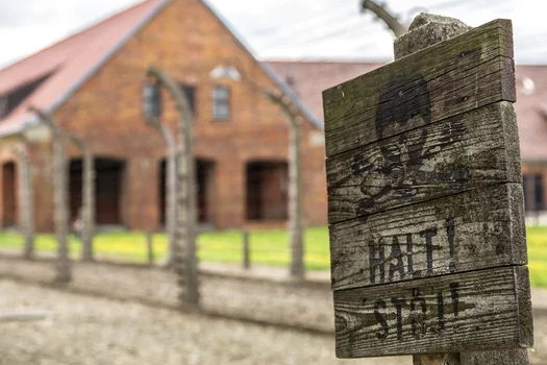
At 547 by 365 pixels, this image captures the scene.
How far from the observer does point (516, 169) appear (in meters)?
2.07

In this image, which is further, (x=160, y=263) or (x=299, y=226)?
(x=160, y=263)

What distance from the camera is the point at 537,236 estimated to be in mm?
21665

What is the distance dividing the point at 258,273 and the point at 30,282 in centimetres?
432

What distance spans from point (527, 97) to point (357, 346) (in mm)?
41107

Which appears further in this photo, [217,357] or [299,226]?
[299,226]

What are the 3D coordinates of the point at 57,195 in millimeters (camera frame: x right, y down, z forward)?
(-3847, 232, 16131)

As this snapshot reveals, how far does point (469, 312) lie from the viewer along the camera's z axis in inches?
84.2

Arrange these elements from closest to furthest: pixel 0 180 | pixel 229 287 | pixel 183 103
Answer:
pixel 183 103
pixel 229 287
pixel 0 180

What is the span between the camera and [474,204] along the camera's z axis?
2.10 m

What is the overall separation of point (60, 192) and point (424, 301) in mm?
14480

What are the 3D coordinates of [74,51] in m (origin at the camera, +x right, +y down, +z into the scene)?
(-7.12, -4.68, 32.33)

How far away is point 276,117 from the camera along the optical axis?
3152 centimetres

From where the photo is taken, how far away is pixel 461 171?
2.14 m

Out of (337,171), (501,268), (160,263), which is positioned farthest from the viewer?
(160,263)

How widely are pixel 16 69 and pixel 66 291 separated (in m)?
24.8

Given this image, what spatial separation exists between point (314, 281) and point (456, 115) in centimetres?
1137

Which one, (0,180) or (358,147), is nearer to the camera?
(358,147)

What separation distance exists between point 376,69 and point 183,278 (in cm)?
966

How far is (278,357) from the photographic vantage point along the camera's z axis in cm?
804

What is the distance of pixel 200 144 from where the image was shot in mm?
30394

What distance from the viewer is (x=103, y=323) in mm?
10525

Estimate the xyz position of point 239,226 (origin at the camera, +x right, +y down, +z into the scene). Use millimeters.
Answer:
(-1164, 1499, 30645)
